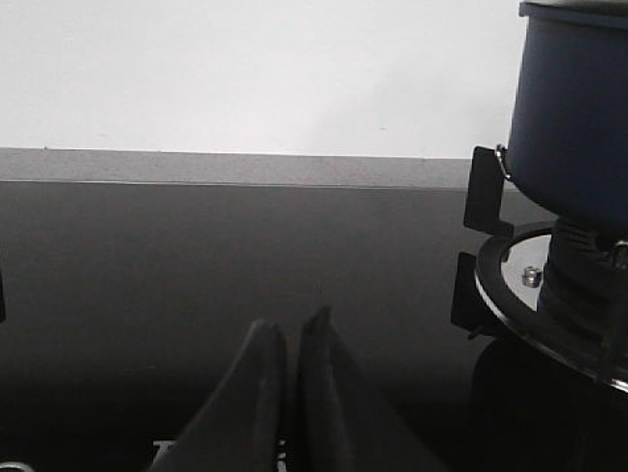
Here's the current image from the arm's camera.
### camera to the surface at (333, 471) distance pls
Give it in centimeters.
Approximately 6.8 centimeters.

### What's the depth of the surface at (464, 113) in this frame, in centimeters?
Approximately 56.4 centimeters.

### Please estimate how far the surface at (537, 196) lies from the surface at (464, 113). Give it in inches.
Approximately 11.3 inches.

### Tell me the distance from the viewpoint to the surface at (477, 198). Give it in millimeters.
Approximately 381 millimeters.

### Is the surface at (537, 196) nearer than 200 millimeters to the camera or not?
Nope.

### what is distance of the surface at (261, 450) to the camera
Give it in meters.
Approximately 0.070 meters.

